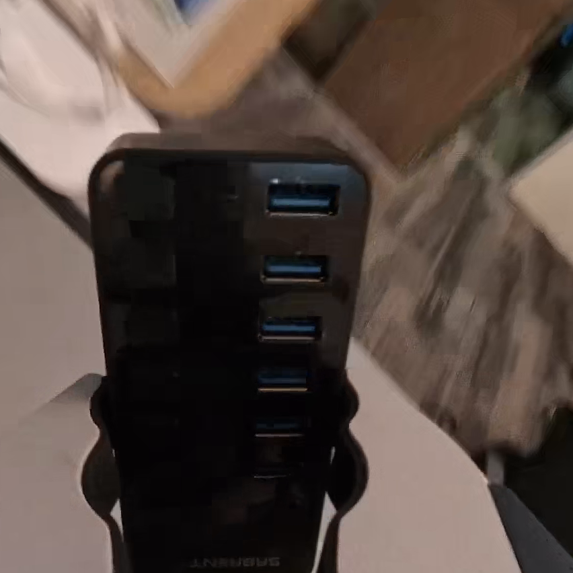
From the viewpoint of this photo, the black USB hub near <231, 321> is 4 inches away.
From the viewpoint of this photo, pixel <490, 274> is 117 inches away.
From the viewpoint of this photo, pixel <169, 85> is 15 inches away.
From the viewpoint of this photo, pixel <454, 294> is 101 inches away.
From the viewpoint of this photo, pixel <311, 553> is 5 inches away.
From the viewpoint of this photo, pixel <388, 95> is 107 inches away.
